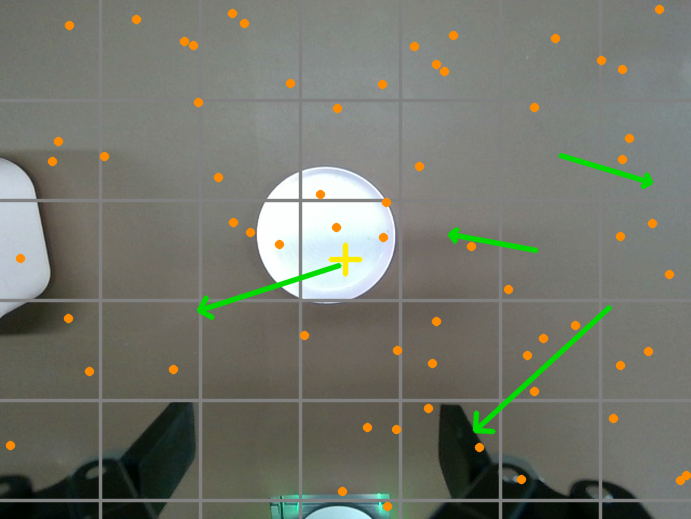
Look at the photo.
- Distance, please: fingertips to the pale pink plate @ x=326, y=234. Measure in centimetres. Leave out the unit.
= 42.2
